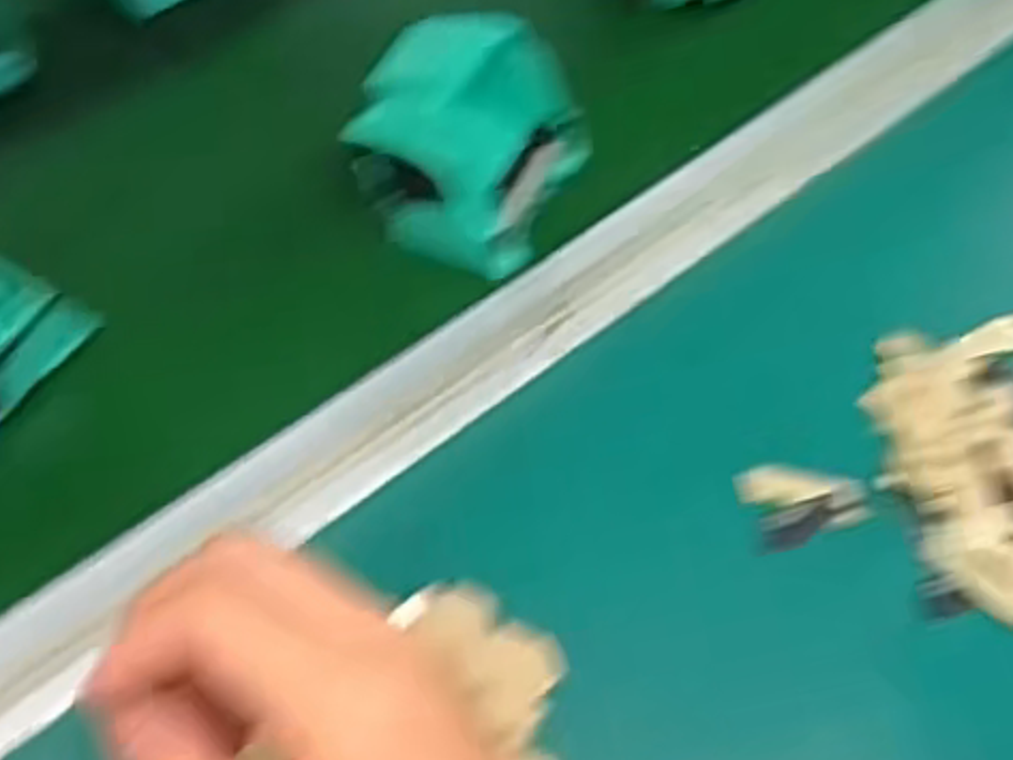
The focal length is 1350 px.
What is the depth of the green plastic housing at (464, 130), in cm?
51.1
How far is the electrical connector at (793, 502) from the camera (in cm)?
45.4
